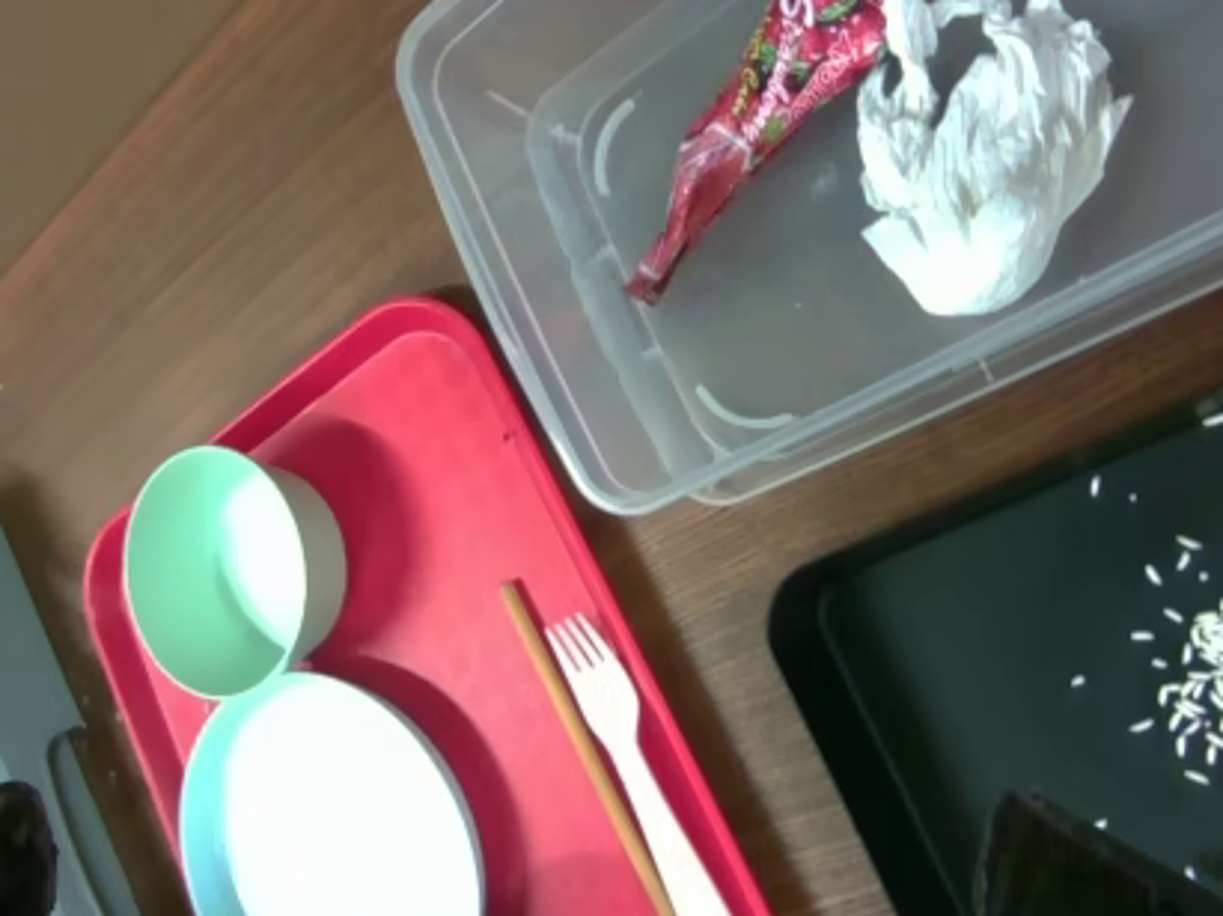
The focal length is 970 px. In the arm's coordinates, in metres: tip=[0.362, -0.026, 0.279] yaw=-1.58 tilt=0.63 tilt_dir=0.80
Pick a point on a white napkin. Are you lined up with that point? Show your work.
White napkin: pixel (977, 182)
Going straight down, the gripper lands at: (891, 573)
Error right in the image: about 0.029 m
Error up in the image: about 0.126 m
Image right, in the arm's axes = (cos(yaw), sin(yaw)) = (cos(-1.58), sin(-1.58)) = (-0.009, -1.000)
Image up, in the arm's axes = (-sin(yaw), cos(yaw)) = (1.000, -0.009)
Move = error right * image right + error up * image up = 0.029 * (-0.009, -1.000) + 0.126 * (1.000, -0.009) = (0.126, -0.030) m
Target = tip + move = (0.362, -0.026) + (0.126, -0.030) = (0.488, -0.056) m
Distance to move = sqrt(0.126^2 + (-0.030)^2) = 0.130 m
Lined up (within 0.02 m)? 0.130 >= 0.02, so no
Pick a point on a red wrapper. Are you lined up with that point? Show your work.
Red wrapper: pixel (816, 37)
Going straight down, the gripper lands at: (891, 573)
Error right in the image: about -0.024 m
Error up in the image: about 0.191 m
Image right, in the arm's axes = (cos(yaw), sin(yaw)) = (cos(-1.58), sin(-1.58)) = (-0.009, -1.000)
Image up, in the arm's axes = (-sin(yaw), cos(yaw)) = (1.000, -0.009)
Move = error right * image right + error up * image up = -0.024 * (-0.009, -1.000) + 0.191 * (1.000, -0.009) = (0.191, 0.022) m
Target = tip + move = (0.362, -0.026) + (0.191, 0.022) = (0.553, -0.004) m
Distance to move = sqrt(0.191^2 + 0.022^2) = 0.192 m
Lined up (within 0.02 m)? 0.192 >= 0.02, so no
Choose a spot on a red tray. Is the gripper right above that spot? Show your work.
Red tray: pixel (388, 420)
Going straight down, the gripper lands at: (891, 573)
Error right in the image: about -0.225 m
Error up in the image: about 0.059 m
Image right, in the arm's axes = (cos(yaw), sin(yaw)) = (cos(-1.58), sin(-1.58)) = (-0.009, -1.000)
Image up, in the arm's axes = (-sin(yaw), cos(yaw)) = (1.000, -0.009)
Move = error right * image right + error up * image up = -0.225 * (-0.009, -1.000) + 0.059 * (1.000, -0.009) = (0.061, 0.224) m
Target = tip + move = (0.362, -0.026) + (0.061, 0.224) = (0.423, 0.198) m
Distance to move = sqrt(0.061^2 + 0.224^2) = 0.232 m
Lined up (within 0.02 m)? 0.232 >= 0.02, so no
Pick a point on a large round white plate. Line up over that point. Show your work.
Large round white plate: pixel (328, 837)
Going straight down, the gripper lands at: (891, 573)
Error right in the image: about -0.261 m
Error up in the image: about -0.146 m
Image right, in the arm's axes = (cos(yaw), sin(yaw)) = (cos(-1.58), sin(-1.58)) = (-0.009, -1.000)
Image up, in the arm's axes = (-sin(yaw), cos(yaw)) = (1.000, -0.009)
Move = error right * image right + error up * image up = -0.261 * (-0.009, -1.000) + (-0.146) * (1.000, -0.009) = (-0.144, 0.262) m
Target = tip + move = (0.362, -0.026) + (-0.144, 0.262) = (0.218, 0.236) m
Distance to move = sqrt((-0.144)^2 + 0.262^2) = 0.299 m
Lined up before the move (within 0.02 m)? 0.299 >= 0.02, so no
